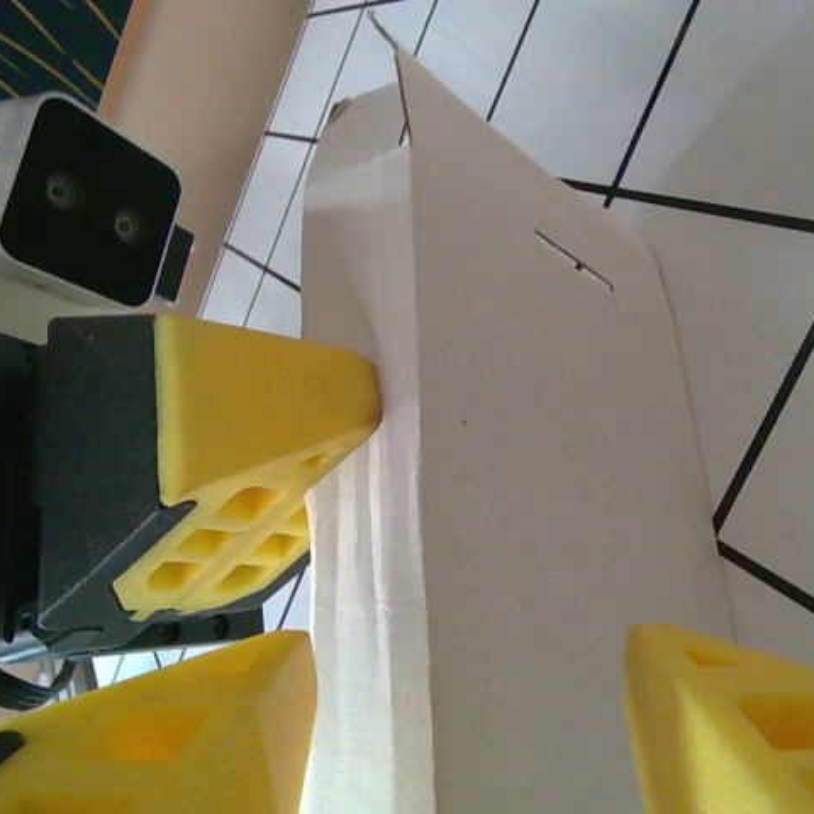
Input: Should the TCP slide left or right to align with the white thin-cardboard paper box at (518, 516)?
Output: right
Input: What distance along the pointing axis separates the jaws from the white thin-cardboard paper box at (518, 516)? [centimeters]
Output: 3.7
